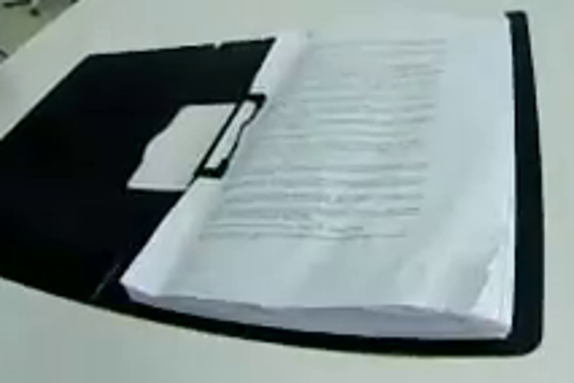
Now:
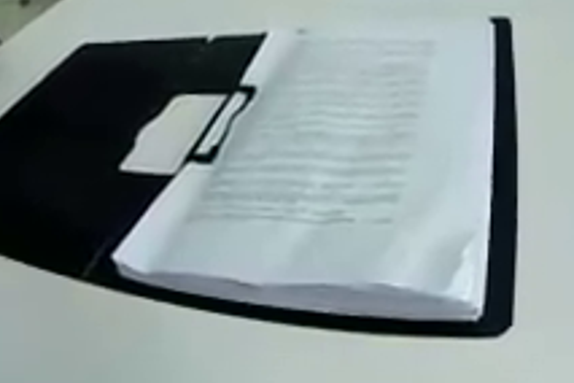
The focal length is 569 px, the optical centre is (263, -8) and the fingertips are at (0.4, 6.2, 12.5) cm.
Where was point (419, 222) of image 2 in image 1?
[439, 236]
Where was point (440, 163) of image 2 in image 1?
[459, 171]
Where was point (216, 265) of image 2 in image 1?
[229, 287]
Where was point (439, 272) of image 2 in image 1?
[463, 289]
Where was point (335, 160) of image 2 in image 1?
[349, 171]
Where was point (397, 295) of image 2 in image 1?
[418, 314]
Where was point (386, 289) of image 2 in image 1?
[407, 309]
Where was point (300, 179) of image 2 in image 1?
[314, 192]
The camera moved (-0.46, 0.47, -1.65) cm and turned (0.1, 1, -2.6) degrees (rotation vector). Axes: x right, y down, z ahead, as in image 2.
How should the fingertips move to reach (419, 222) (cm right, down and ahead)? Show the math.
Match in image 1: (439, 236)
Lens distortion: too large to triangulate
Estimated depth ≈ 28.6 cm
Right of the camera ≈ 8.5 cm
Down from the camera ≈ 12.6 cm
From the fingertips = (right, down, depth) - fingertips = (8.5, 12.6, 28.6) - (0.4, 6.2, 12.5) = (8.1, 6.4, 16.1) cm
Is that point where the fingertips would close? no
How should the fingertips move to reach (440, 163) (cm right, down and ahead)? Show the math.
Match in image 1: (459, 171)
Lens distortion: too large to triangulate
Estimated depth ≈ 32.8 cm
Right of the camera ≈ 10.9 cm
Down from the camera ≈ 10.5 cm
From the fingertips = (right, down, depth) - fingertips = (10.9, 10.5, 32.8) - (0.4, 6.2, 12.5) = (10.5, 4.3, 20.3) cm
Is that point where the fingertips would close? no
